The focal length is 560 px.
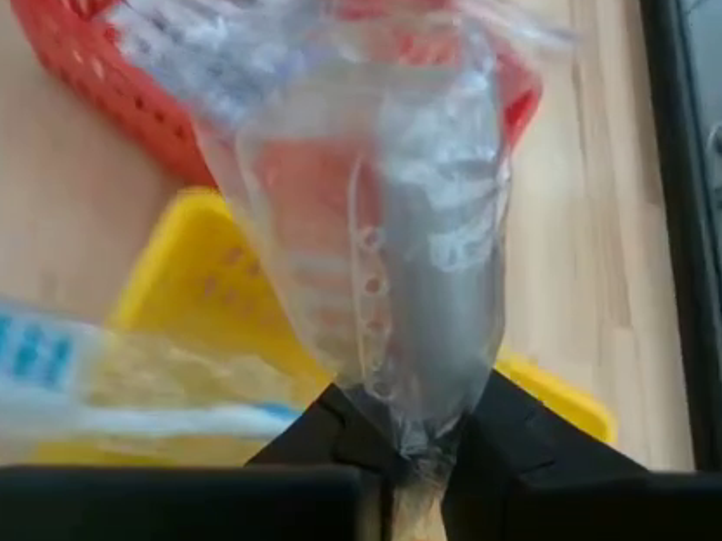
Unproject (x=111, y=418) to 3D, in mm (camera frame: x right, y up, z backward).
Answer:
(-49, -29, -111)

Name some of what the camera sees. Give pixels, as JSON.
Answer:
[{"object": "wrapped toothbrush", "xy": [398, 273]}]

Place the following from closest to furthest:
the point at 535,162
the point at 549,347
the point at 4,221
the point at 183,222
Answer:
the point at 183,222 < the point at 4,221 < the point at 549,347 < the point at 535,162

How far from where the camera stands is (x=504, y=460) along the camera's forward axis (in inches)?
2.52

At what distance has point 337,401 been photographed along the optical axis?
0.076 metres

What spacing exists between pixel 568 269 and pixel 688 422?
104 millimetres

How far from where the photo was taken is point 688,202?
1.037 ft

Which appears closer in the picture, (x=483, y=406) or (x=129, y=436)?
(x=483, y=406)

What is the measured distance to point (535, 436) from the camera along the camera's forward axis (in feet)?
0.222

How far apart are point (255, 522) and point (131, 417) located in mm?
90

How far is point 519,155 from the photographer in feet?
0.917

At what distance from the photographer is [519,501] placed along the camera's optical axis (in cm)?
6.1

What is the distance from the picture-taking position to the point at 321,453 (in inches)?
2.44

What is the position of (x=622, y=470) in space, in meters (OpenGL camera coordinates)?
(0.028, -0.021, -0.060)

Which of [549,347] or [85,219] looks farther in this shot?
[549,347]

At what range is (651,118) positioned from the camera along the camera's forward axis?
34.1 centimetres

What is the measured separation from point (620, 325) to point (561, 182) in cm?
7.8

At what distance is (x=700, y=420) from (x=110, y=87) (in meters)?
0.305
